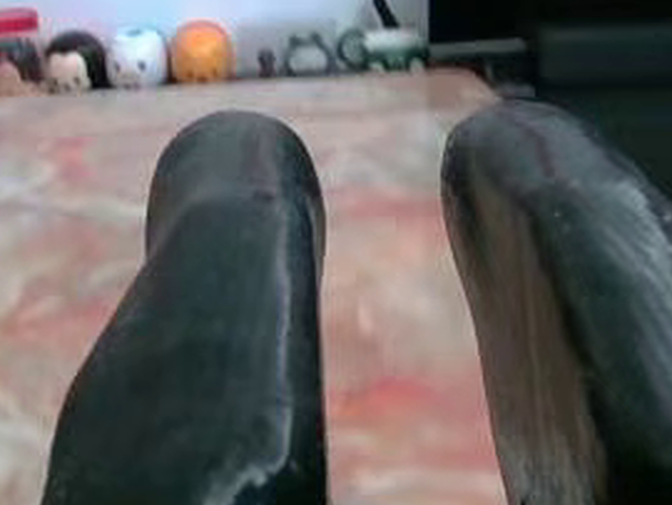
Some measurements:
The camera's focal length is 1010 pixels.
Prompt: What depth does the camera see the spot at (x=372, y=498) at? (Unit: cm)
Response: 38.1

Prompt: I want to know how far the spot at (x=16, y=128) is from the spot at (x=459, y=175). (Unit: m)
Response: 0.846

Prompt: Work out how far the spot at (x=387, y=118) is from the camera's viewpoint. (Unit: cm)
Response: 86.3

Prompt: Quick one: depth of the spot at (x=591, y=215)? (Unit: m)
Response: 0.073

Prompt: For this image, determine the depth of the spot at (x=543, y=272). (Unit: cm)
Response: 7.2

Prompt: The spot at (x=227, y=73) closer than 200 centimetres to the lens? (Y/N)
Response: Y

